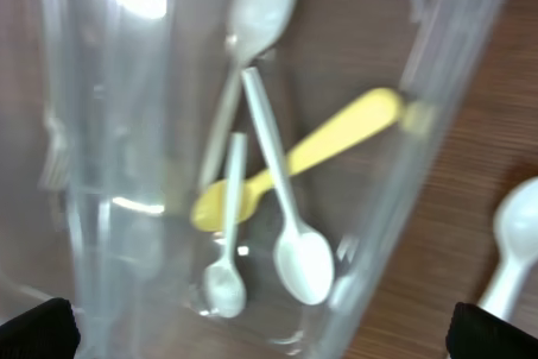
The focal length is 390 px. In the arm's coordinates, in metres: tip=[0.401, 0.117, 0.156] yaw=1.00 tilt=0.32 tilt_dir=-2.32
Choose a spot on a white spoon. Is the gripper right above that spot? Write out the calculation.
White spoon: pixel (303, 256)
Spot straight below the gripper: (342, 148)
Offset right in the image ≈ -0.022 m
Offset up in the image ≈ -0.083 m
Image right, in the arm's axes = (cos(yaw), sin(yaw)) = (cos(1.00), sin(1.00)) = (0.540, 0.841)
Image up, in the arm's axes = (-sin(yaw), cos(yaw)) = (-0.841, 0.540)
Move = offset right * image right + offset up * image up = -0.022 * (0.540, 0.841) + (-0.083) * (-0.841, 0.540) = (0.058, -0.063) m
New position = tip + move = (0.401, 0.117) + (0.058, -0.063) = (0.459, 0.054) m
Distance to move = sqrt(0.058^2 + (-0.063)^2) = 0.086 m
Lined up (within 0.02 m)? 0.086 >= 0.02, so no
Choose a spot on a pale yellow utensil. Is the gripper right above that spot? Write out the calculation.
Pale yellow utensil: pixel (368, 114)
Spot straight below the gripper: (342, 148)
Offset right in the image ≈ 0.013 m
Offset up in the image ≈ 0.021 m
Image right, in the arm's axes = (cos(yaw), sin(yaw)) = (cos(1.00), sin(1.00)) = (0.540, 0.841)
Image up, in the arm's axes = (-sin(yaw), cos(yaw)) = (-0.841, 0.540)
Move = offset right * image right + offset up * image up = 0.013 * (0.540, 0.841) + 0.021 * (-0.841, 0.540) = (-0.011, 0.022) m
New position = tip + move = (0.401, 0.117) + (-0.011, 0.022) = (0.390, 0.139) m
Distance to move = sqrt((-0.011)^2 + 0.022^2) = 0.025 m
Lined up (within 0.02 m)? 0.025 >= 0.02, so no
